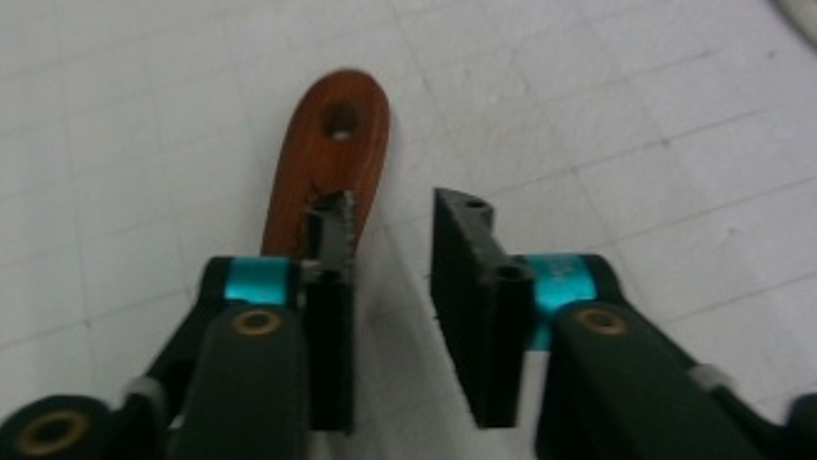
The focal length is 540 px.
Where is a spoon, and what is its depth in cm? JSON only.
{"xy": [330, 161], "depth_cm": 11.8}
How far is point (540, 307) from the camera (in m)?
0.07
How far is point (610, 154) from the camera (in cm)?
12.9
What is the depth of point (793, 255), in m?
0.12
